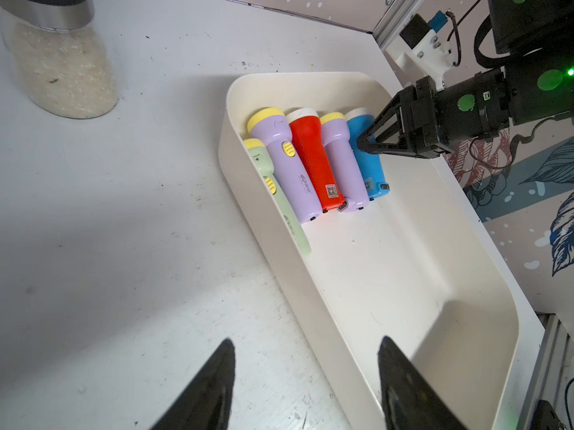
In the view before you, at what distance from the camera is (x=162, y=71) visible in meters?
0.278

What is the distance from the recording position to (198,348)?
20.0 cm

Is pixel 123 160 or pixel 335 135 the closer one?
pixel 123 160

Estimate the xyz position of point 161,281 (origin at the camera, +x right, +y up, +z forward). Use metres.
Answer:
(-0.101, -0.050, 0.206)

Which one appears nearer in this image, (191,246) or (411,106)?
(191,246)

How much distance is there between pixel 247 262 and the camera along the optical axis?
24.1cm

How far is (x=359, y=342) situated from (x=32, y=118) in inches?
13.78

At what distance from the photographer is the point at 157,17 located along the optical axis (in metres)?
0.303

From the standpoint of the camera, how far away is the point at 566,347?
44.5 centimetres

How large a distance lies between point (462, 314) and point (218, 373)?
371 mm

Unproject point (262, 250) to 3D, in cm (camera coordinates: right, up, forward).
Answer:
(-2.4, -3.4, 25.1)

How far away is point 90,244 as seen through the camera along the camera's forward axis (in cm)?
19.6

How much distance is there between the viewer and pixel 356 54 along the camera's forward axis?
19.51 inches

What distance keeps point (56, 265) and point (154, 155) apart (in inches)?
4.31

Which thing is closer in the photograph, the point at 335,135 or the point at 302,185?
the point at 302,185

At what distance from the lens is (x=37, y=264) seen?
7.11 inches

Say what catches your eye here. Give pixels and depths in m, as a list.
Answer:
- lit green lamp [571, 71]: 0.172 m
- white screwed bracket [424, 49]: 0.257 m

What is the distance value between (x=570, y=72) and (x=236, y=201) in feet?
1.001
